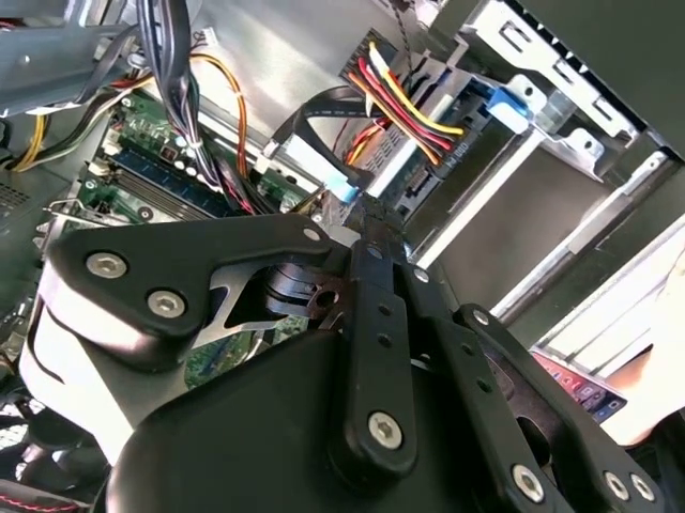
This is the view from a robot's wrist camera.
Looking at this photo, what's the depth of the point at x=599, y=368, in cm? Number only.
45.4
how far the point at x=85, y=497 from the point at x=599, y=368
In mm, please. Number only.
486
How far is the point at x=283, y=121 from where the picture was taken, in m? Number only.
0.319
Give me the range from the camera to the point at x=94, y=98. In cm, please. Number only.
28.7
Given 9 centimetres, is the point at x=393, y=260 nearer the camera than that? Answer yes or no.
no
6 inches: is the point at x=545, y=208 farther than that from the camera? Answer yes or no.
yes
